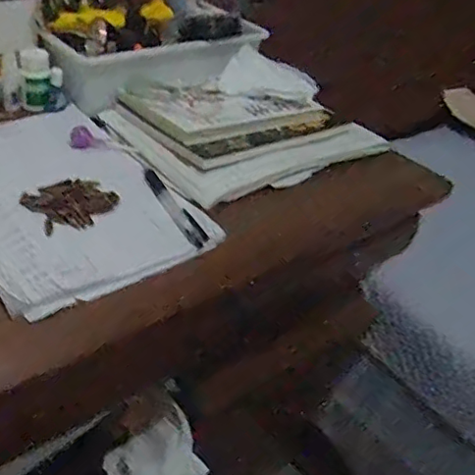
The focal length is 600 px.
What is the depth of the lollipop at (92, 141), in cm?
66.1
